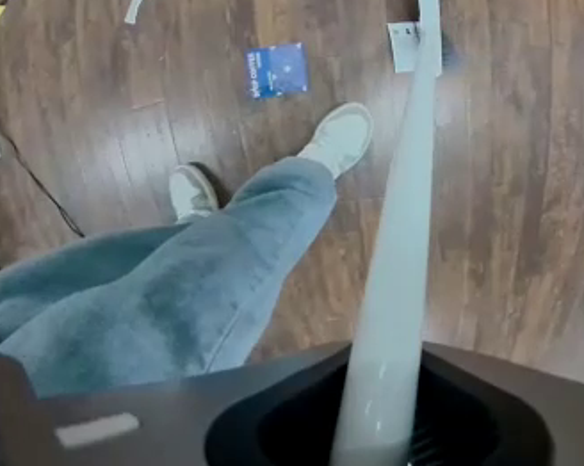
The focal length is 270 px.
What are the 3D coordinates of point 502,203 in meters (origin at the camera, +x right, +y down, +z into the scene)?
(0.511, -0.067, 0.520)

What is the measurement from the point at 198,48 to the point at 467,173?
0.664m

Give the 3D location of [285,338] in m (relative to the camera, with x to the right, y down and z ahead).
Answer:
(-0.030, 0.325, 0.834)

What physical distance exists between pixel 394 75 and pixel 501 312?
2.535ft

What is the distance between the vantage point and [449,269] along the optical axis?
2.065 ft

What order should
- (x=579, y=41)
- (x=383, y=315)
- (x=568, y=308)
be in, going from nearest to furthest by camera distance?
(x=383, y=315) < (x=579, y=41) < (x=568, y=308)

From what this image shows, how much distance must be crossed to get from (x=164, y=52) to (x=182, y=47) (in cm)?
4.8

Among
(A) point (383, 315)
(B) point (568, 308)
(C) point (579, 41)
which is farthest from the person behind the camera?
(B) point (568, 308)

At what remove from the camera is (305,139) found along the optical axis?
0.562 meters

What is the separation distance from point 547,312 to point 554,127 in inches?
25.75

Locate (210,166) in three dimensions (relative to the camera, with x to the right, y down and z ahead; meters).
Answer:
(-0.190, -0.149, 0.632)

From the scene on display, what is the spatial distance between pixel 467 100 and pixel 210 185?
61.2 cm

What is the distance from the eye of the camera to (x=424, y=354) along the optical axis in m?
0.086

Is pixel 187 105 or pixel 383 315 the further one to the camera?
pixel 187 105

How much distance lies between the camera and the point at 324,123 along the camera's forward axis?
51.4cm

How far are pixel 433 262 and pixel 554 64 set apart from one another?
0.595 m

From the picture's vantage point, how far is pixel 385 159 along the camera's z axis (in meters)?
0.541

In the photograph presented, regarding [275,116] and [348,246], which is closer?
[275,116]

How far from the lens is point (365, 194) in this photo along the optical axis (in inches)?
23.11

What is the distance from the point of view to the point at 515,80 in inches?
15.46

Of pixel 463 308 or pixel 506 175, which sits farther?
pixel 463 308

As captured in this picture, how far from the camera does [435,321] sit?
2.346ft

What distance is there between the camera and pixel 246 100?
552 millimetres
